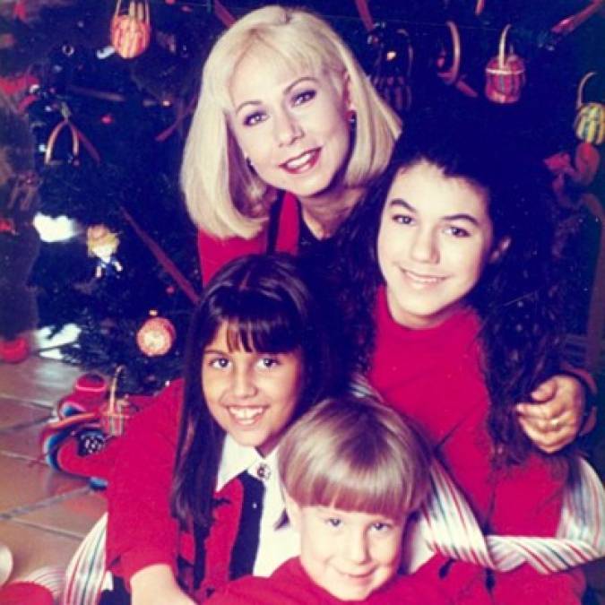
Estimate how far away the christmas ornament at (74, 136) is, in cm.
110.9
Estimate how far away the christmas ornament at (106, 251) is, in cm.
113.0
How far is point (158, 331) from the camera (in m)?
1.109
